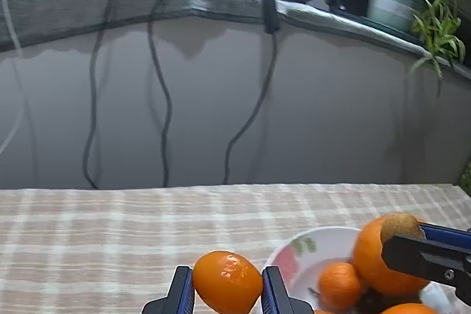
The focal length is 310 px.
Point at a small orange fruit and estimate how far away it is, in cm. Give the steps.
Location: (227, 280)
Opposite edges: (194, 264), (256, 299)
Span in the image = √((256 - 194)² + (299 - 264)²) = 71 px
Actual span ≈ 2.7 cm
Distance = focal length · actual span / span in the image = 310 · 2.7 / 71 = 11.8 cm
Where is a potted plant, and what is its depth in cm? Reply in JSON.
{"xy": [396, 1], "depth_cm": 44.8}
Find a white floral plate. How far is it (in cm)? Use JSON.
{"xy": [307, 253], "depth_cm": 24.7}
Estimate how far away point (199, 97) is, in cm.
45.0
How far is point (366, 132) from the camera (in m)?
0.568
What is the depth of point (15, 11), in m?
0.279
